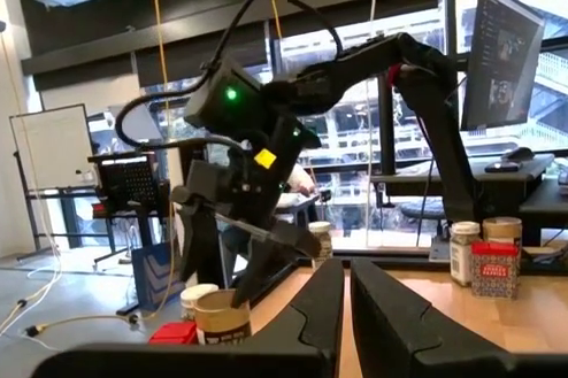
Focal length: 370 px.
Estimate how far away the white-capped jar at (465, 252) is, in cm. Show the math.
Actual span ≈ 11.0 cm
Opposite edges: (465, 222), (465, 285)
Span in the image = 285 - 222 = 63 px
Depth = focal length · actual span / span in the image = 370 · 11.0 / 63 = 64.6 cm
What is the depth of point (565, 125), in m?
2.928
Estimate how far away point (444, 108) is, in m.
0.584
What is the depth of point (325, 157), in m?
3.492
